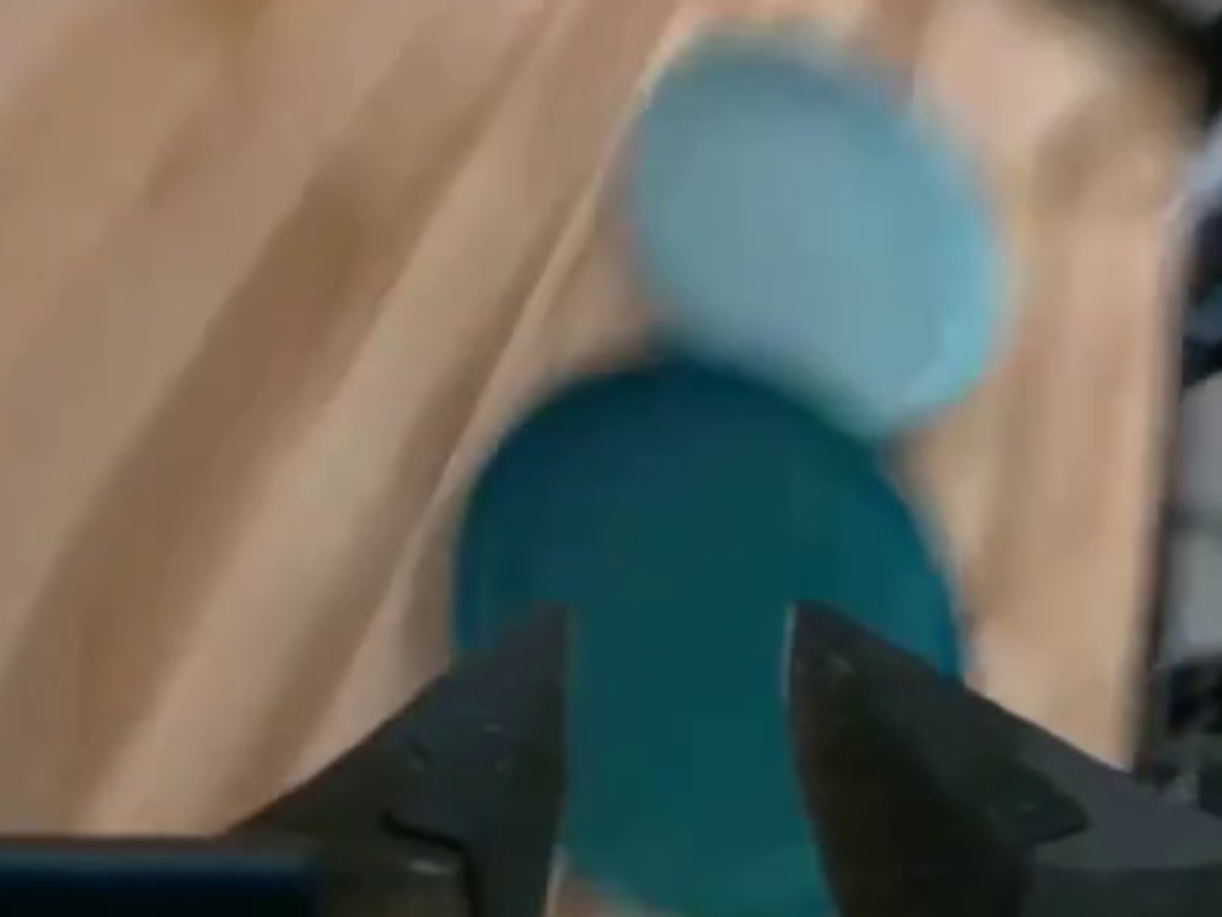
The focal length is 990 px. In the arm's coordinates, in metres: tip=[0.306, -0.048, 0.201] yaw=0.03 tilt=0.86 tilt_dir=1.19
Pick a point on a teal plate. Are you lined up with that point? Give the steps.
Teal plate: pixel (688, 618)
Where the gripper would land, going straight down: (327, 809)
Error right in the picture ≈ 0.122 m
Error up in the picture ≈ 0.072 m
Picture right, in the arm's axes = (cos(yaw), sin(yaw)) = (cos(0.03), sin(0.03)) = (1.000, 0.030)
Picture up, in the arm's axes = (-sin(yaw), cos(yaw)) = (-0.030, 1.000)
Move = error right · picture right + error up · picture up = 0.122 · (1.000, 0.030) + 0.072 · (-0.030, 1.000) = (0.120, 0.076) m
Target = tip + move = (0.306, -0.048) + (0.120, 0.076) = (0.426, 0.028) m
Distance to move = √(0.120² + 0.076²) = 0.142 m
Lined up (within 0.02 m)? 0.142 ≥ 0.02, so no
